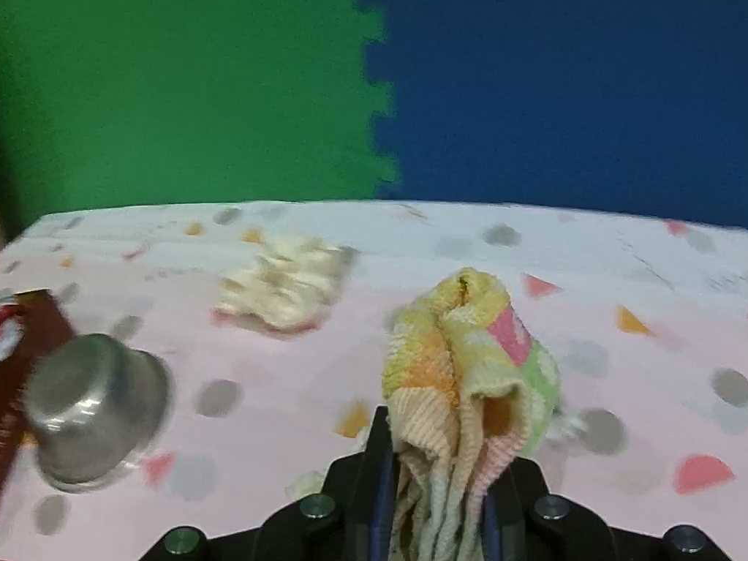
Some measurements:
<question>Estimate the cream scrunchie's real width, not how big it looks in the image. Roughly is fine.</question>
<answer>76 millimetres.</answer>
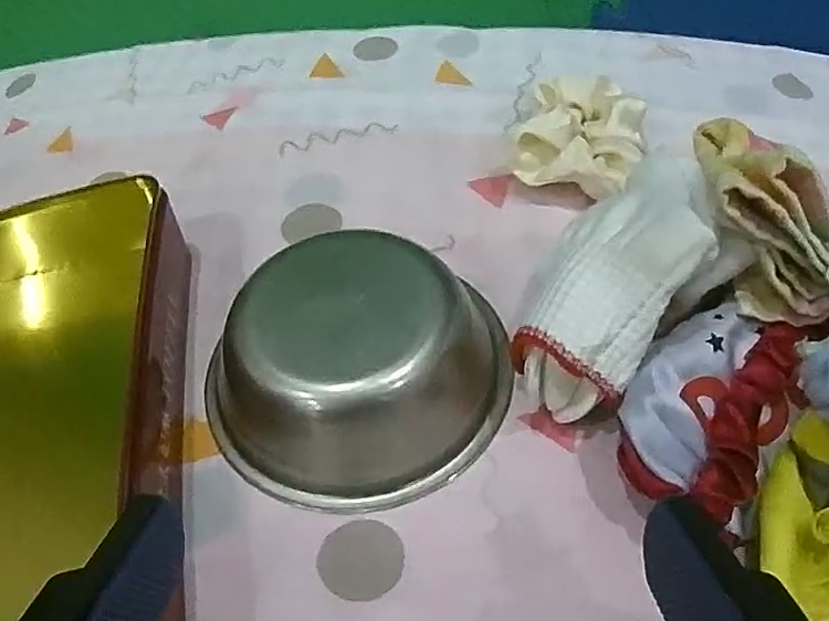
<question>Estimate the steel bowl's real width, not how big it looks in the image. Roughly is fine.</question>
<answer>113 millimetres.</answer>
